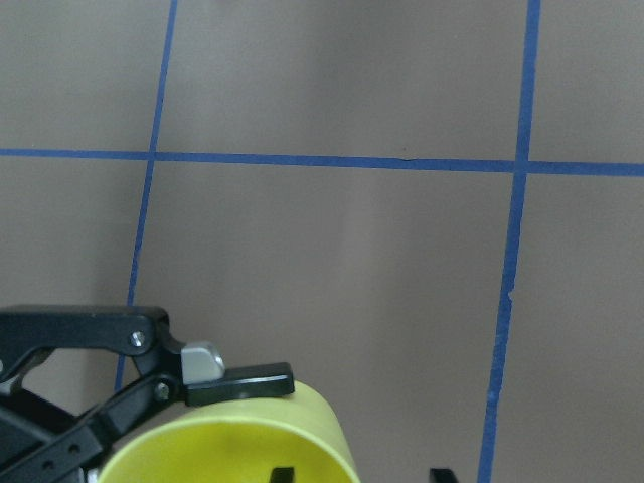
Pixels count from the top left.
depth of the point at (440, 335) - 39 centimetres
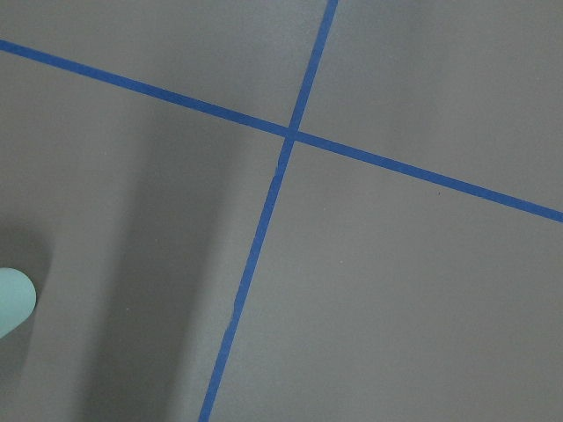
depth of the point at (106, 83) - 40 centimetres
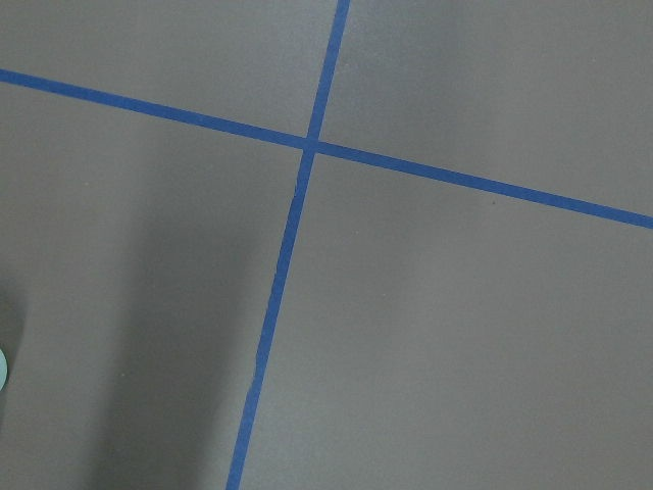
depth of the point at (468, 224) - 40 centimetres
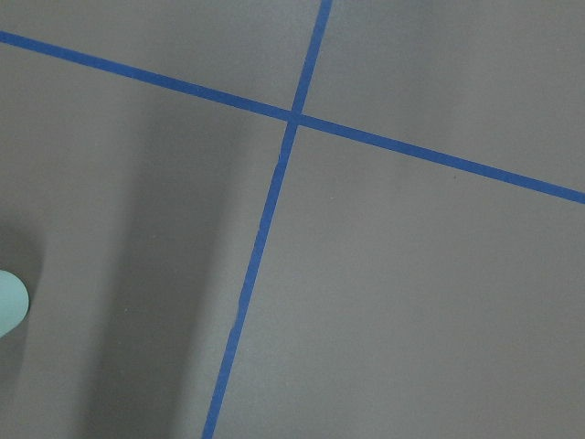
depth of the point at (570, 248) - 41 centimetres
